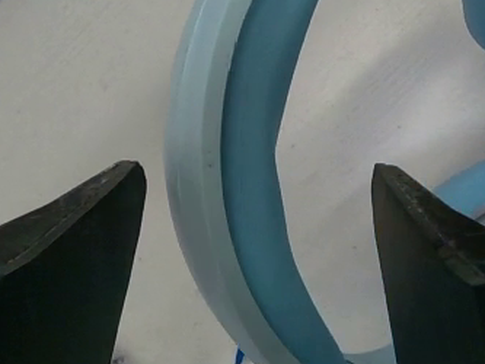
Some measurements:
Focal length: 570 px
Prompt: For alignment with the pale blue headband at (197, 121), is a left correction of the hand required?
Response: Yes.

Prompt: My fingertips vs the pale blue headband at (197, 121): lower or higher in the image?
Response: Lower.

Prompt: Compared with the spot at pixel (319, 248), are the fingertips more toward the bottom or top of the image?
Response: Top.

